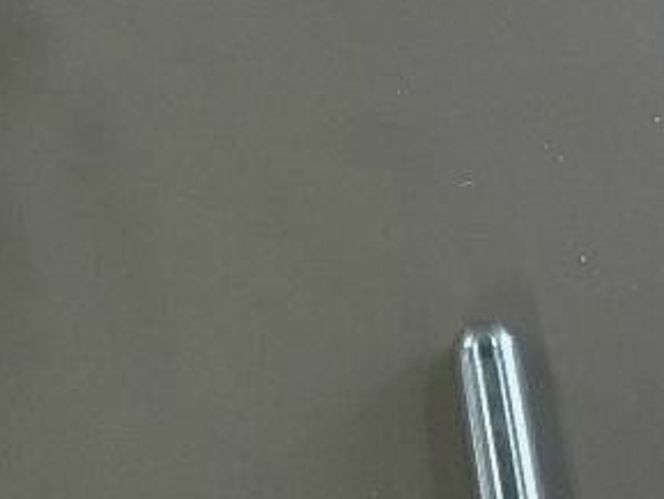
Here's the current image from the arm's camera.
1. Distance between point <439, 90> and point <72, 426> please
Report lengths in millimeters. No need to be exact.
172 mm.
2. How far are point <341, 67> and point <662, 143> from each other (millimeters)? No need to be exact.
122 mm.
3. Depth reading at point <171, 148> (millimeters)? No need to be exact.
390 mm.
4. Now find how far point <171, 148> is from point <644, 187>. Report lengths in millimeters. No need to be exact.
171 mm.
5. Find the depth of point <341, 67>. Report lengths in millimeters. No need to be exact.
389 mm.
